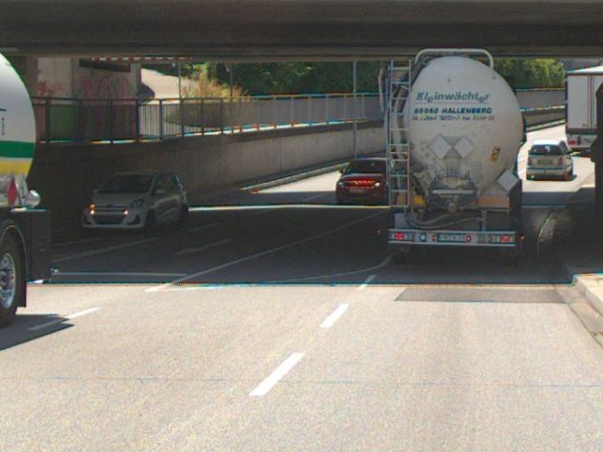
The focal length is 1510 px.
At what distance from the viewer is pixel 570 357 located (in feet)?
48.7

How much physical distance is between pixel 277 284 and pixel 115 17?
417 inches

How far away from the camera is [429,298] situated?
879 inches

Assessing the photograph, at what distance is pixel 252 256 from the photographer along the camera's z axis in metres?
32.0

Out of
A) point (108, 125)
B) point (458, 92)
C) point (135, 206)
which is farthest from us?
point (108, 125)

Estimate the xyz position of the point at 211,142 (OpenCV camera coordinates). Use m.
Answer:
(-3.21, -2.88, 55.45)

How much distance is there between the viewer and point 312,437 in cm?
1020

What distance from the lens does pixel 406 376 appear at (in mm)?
13527

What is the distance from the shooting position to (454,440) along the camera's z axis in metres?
9.97

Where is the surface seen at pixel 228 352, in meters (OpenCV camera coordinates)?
(-0.72, 1.22, 15.53)

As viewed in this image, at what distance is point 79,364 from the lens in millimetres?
14818

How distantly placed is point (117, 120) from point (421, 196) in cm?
2156

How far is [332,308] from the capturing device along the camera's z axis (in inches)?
808

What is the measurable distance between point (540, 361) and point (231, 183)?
144ft

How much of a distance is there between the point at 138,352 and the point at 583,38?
27.5 m

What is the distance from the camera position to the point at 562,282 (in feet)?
82.4

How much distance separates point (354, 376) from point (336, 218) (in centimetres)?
3153

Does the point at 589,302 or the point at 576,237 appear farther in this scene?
the point at 576,237

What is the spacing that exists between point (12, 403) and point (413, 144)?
15.3 meters

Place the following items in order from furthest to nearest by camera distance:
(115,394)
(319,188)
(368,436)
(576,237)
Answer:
(319,188)
(576,237)
(115,394)
(368,436)

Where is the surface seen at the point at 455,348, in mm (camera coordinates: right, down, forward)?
(1607, 1221, 15793)

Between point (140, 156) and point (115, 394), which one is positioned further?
point (140, 156)

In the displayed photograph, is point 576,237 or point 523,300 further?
point 576,237
